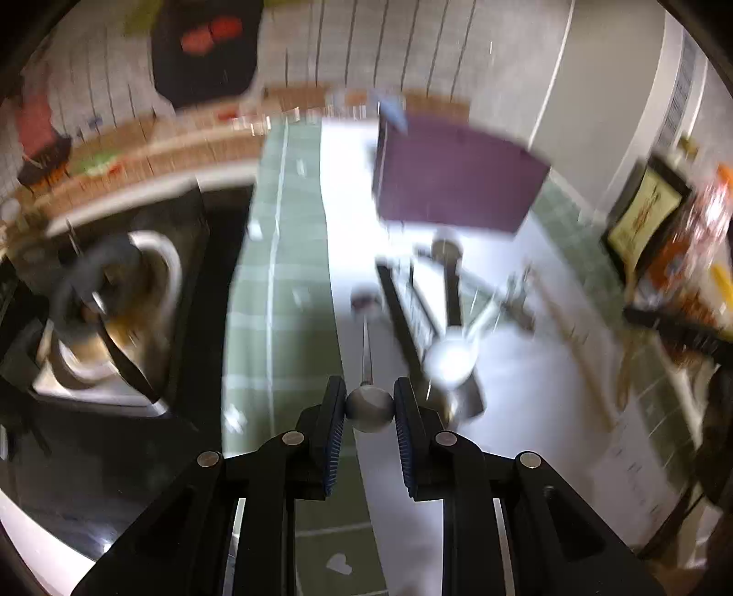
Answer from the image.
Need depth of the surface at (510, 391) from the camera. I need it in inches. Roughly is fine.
roughly 7 in
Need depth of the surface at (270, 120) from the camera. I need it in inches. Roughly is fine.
roughly 12 in
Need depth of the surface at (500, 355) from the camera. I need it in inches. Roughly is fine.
roughly 8 in
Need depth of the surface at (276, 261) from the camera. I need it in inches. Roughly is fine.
roughly 9 in
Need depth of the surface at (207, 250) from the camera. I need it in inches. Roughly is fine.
roughly 9 in
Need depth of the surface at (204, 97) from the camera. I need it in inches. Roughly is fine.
roughly 10 in
